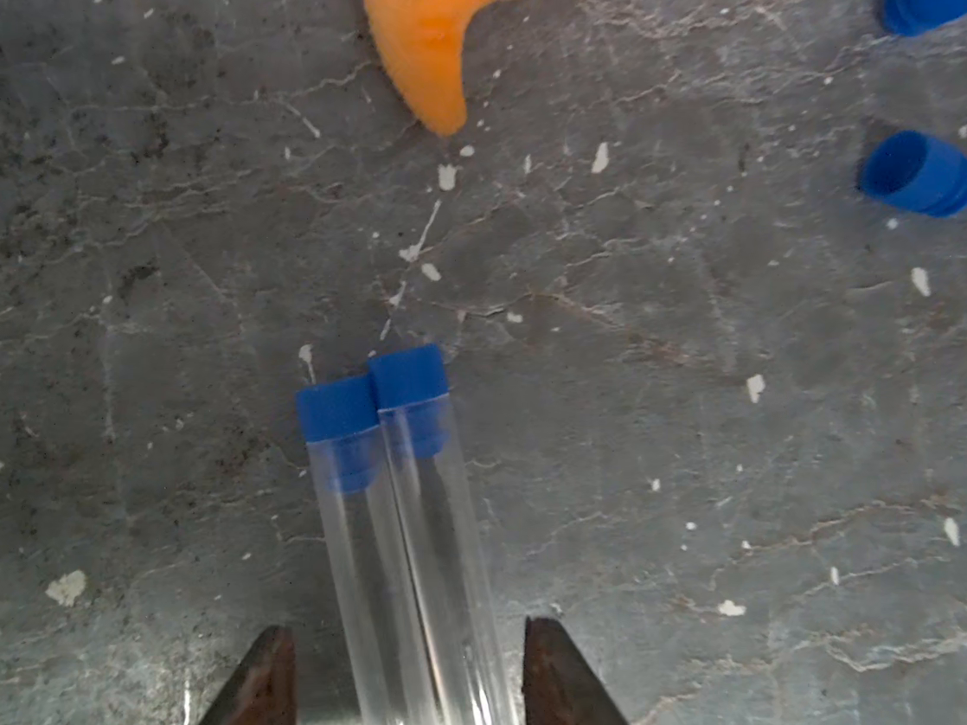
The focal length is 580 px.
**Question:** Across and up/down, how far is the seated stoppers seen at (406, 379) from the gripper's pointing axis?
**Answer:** left by 1 millimeter; up by 29 millimeters

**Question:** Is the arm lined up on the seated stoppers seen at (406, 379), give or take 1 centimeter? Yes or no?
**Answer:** no

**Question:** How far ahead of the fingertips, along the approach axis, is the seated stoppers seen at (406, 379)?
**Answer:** 37 millimeters

